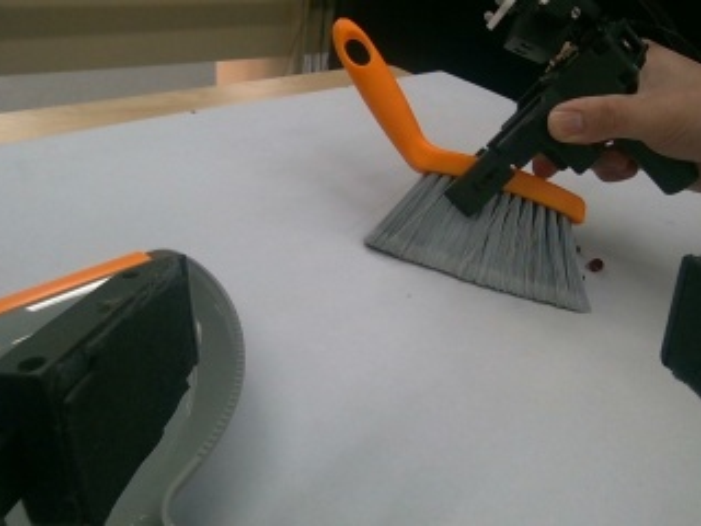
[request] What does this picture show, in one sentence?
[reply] A hand-held gripper holds an orange brush with grey bristles on a pale table, with a grey and orange dustpan at the lower left.
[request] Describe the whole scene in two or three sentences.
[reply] A hand at the right holds a dark gripper device that is grasping an orange hand brush with grey bristles. At the lower left, part of a grey dustpan with an orange edge is visible behind a dark gripper finger. Both are over a pale tabletop, with a few small dark bits near the brush.
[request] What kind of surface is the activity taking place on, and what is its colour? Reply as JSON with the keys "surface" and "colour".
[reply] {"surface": "tabletop", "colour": "pale grey-white"}
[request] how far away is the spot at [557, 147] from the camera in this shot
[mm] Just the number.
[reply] 270
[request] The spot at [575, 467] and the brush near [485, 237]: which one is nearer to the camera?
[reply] spot at [575, 467]
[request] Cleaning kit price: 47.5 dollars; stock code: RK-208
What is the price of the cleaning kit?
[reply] The cleaning kit costs 47.5 dollars.
